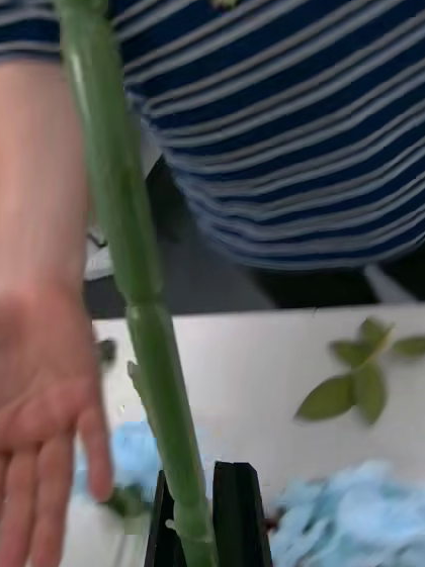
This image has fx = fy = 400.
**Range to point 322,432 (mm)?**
417 mm or so.

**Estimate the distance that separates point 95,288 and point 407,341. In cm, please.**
Estimated: 224.7 cm.

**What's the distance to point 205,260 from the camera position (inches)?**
78.8 in from the camera.

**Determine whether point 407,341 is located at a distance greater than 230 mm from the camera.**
yes

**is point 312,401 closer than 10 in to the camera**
no

